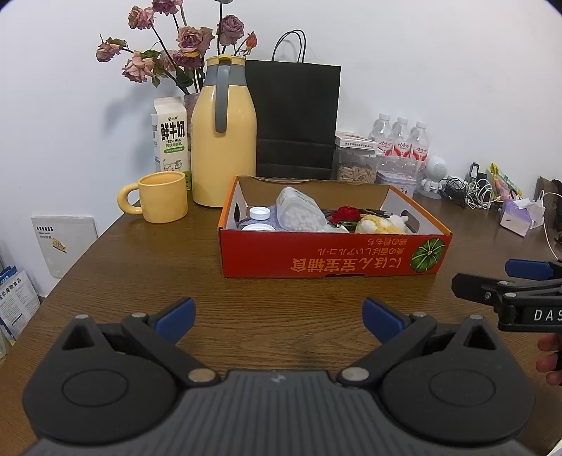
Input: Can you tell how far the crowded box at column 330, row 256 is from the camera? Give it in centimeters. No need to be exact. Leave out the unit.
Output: 32
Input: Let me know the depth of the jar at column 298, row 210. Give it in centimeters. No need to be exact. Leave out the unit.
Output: 36
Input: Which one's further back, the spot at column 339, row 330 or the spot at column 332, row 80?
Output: spot at column 332, row 80
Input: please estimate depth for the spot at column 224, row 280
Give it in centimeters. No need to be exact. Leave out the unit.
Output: 33
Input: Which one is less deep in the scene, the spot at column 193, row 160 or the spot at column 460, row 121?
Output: spot at column 193, row 160
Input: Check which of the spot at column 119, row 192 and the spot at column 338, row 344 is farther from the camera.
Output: spot at column 119, row 192
